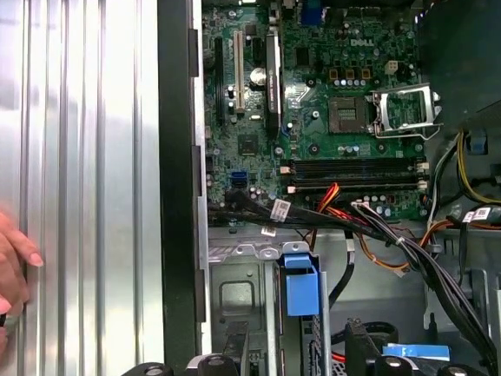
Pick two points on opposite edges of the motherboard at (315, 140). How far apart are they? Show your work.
Physical size ≈ 20.2 cm
Endpoints: (315, 24), (315, 205)
Apparent size = 205 - 24 = 181 px
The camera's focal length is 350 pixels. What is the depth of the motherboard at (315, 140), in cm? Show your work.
Distance from the camera = focal length * physical size / apparent size = 350 * 20.2 / 181 = 39.1 cm
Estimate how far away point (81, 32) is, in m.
0.382
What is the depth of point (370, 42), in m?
0.386
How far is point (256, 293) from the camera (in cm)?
37.3
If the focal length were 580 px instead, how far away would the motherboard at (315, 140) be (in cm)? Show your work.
Distance from the camera = focal length * physical size / apparent size = 580 * 20.2 / 181 = 64.7 cm
